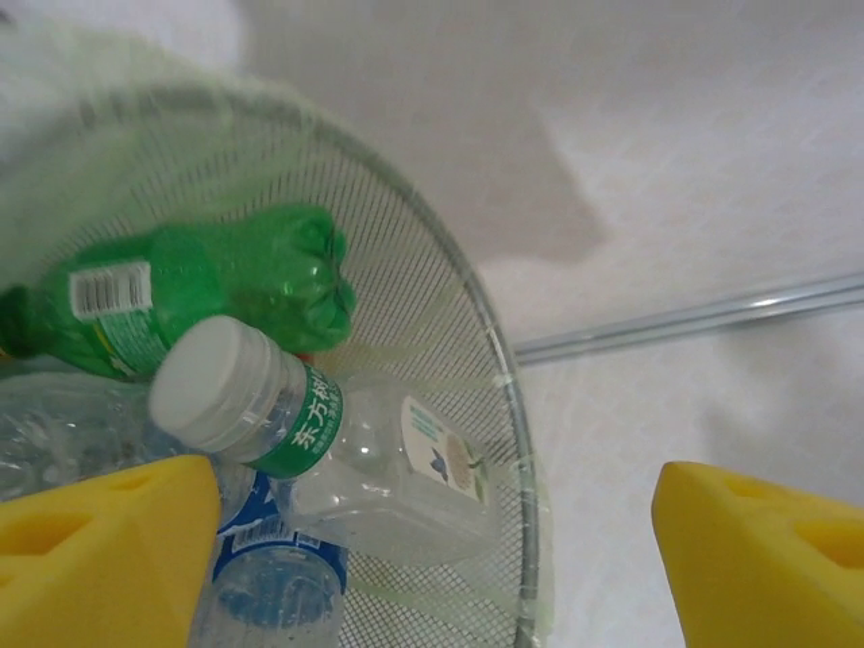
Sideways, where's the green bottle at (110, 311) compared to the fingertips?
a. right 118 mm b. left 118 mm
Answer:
b. left 118 mm
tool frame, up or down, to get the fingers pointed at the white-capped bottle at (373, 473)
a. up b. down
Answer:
b. down
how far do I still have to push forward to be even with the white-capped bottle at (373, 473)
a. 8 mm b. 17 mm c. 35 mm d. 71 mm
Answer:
d. 71 mm
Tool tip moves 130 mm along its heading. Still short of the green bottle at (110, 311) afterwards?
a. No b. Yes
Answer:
a. No
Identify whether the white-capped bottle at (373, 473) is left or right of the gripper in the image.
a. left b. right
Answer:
a. left
